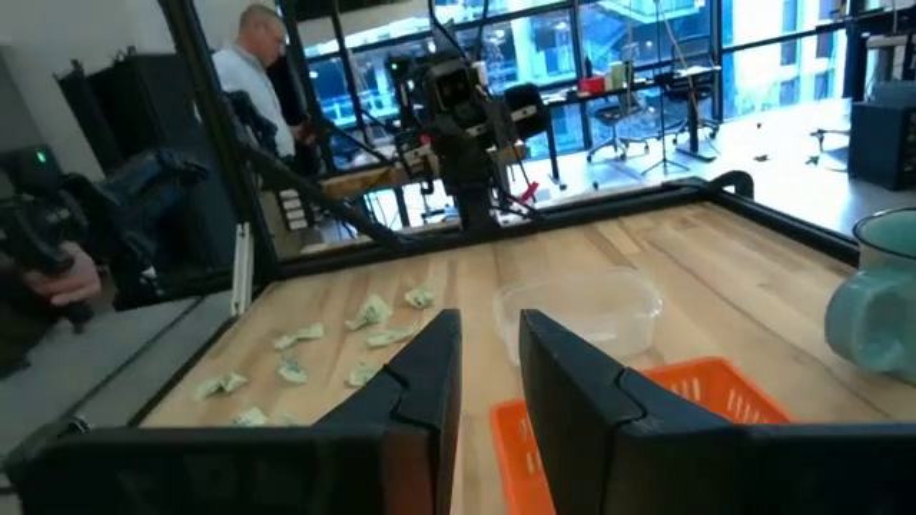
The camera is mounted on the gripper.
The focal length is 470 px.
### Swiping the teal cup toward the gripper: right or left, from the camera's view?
left

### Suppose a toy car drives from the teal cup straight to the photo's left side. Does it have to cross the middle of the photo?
yes

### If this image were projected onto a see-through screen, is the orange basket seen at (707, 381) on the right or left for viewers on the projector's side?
right

